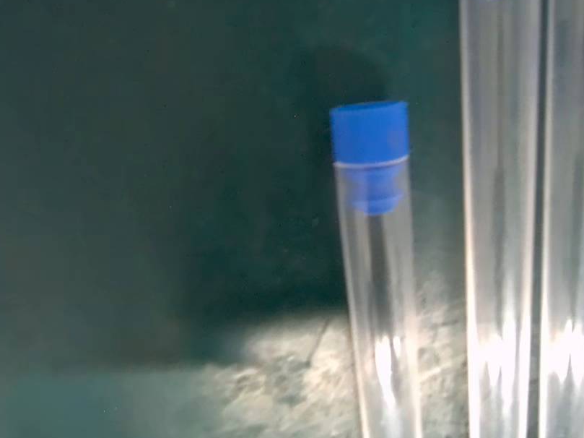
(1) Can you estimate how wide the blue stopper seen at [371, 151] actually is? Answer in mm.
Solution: about 15 millimetres
